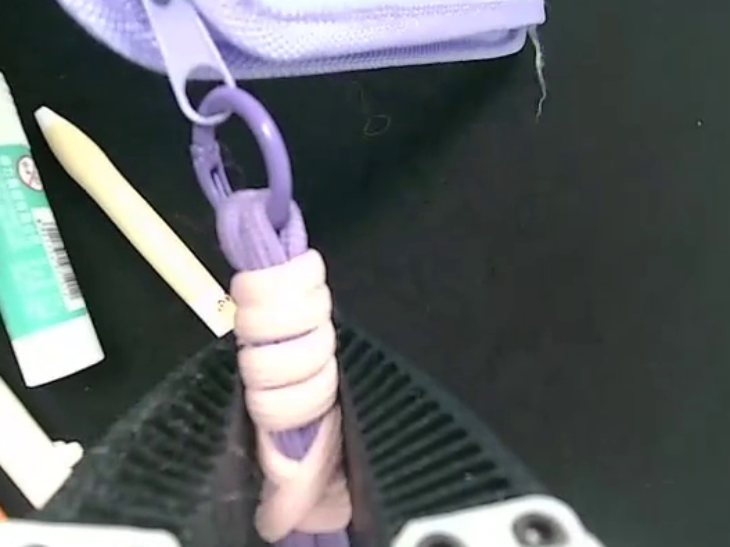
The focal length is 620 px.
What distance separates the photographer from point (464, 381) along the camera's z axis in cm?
23.1

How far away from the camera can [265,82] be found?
208 millimetres

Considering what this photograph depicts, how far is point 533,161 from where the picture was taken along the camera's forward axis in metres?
0.25

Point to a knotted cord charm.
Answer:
(280, 319)

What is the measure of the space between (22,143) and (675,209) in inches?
10.38

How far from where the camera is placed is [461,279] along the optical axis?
0.23 metres

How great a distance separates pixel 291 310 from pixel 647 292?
0.698 feet

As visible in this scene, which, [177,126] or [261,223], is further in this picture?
[177,126]

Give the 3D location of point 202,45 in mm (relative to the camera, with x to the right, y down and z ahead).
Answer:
(-31, -44, 119)

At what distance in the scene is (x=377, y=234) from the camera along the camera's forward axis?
220mm

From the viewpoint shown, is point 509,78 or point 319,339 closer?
point 319,339

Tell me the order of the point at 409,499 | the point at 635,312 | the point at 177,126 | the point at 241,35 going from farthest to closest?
the point at 635,312 > the point at 177,126 > the point at 241,35 > the point at 409,499

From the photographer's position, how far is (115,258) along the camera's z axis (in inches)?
7.20

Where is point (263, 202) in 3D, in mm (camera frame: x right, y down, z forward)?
(-19, -13, 114)

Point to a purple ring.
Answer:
(243, 153)

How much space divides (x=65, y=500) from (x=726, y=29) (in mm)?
353

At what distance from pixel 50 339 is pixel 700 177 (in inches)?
11.12

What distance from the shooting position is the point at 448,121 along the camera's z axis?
0.24 metres

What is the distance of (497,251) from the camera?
24.3cm
